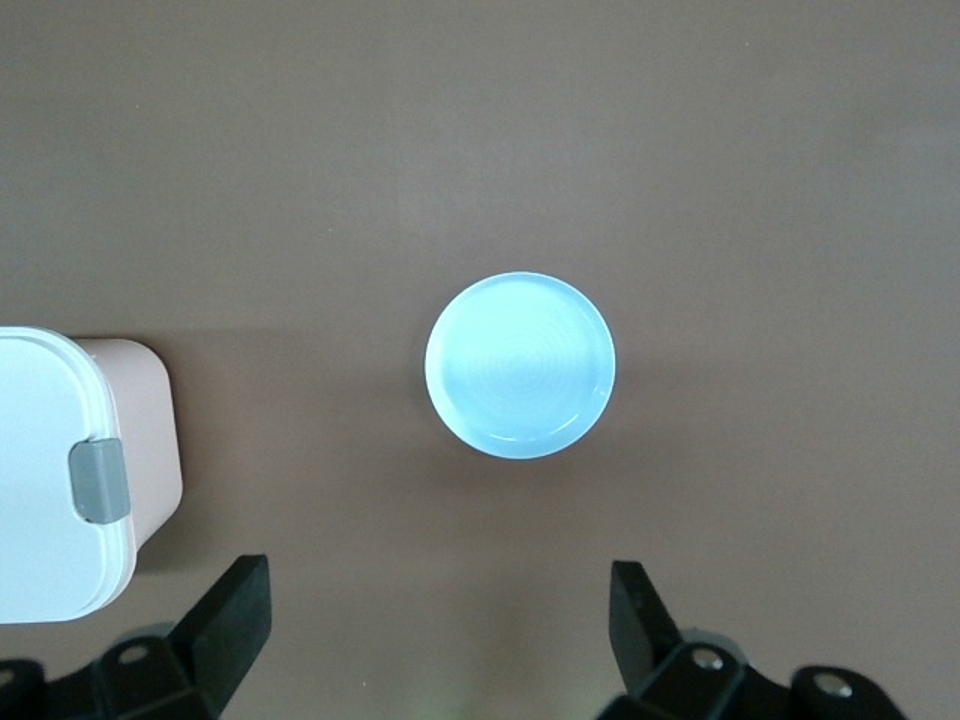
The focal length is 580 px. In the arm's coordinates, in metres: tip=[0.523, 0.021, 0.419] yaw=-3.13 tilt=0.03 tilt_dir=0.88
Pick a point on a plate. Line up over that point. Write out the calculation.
Plate: at (521, 360)
Where the gripper would land: (478, 362)
Gap right in the picture ≈ 0.043 m
Gap up in the picture ≈ 0.002 m
Picture right, in the arm's axes = (cos(yaw), sin(yaw)) = (cos(-3.13), sin(-3.13)) = (-1.000, -0.012)
Picture up, in the arm's axes = (-sin(yaw), cos(yaw)) = (0.012, -1.000)
Move = gap right * picture right + gap up * picture up = 0.043 * (-1.000, -0.012) + 0.002 * (0.012, -1.000) = (-0.043, -0.003) m
Goal = tip + move = (0.523, 0.021) + (-0.043, -0.003) = (0.480, 0.018) m
Distance to move = sqrt((-0.043)^2 + (-0.003)^2) = 0.043 m
Lined up before moving (within 0.02 m)? 0.043 >= 0.02, so no
